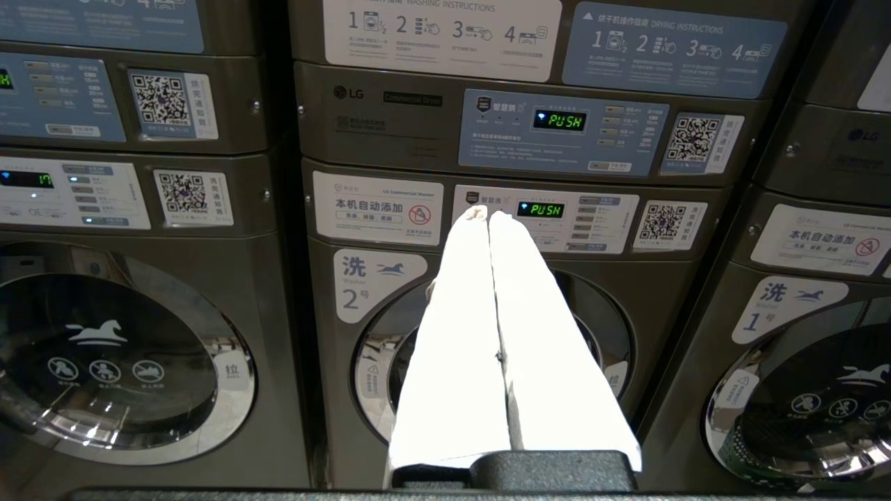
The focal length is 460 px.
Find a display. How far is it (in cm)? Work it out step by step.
Location: (561, 120)
Edge pixels: (534, 118), (585, 122)
Size in pixels = sqrt((585 - 534)**2 + (122 - 118)**2) = 51 px
Actual size ~ 6.8 cm
Depth = focal length * actual size / size in pixels = 460 * 6.8 / 51 = 61.3 cm
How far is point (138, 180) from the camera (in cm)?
62.8
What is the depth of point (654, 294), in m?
0.775
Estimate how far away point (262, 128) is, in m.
0.630
